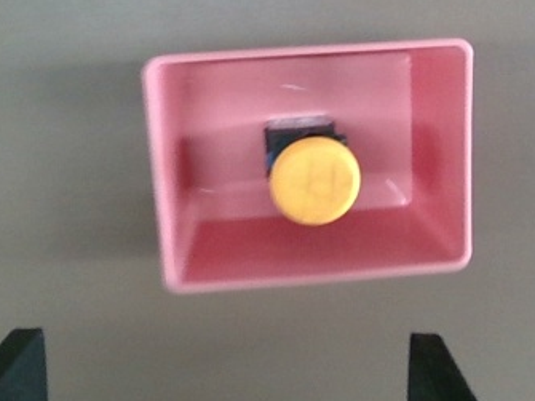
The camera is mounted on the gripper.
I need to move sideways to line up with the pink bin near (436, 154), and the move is 9.5 cm right.
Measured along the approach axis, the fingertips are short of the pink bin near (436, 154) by 15.5 cm.
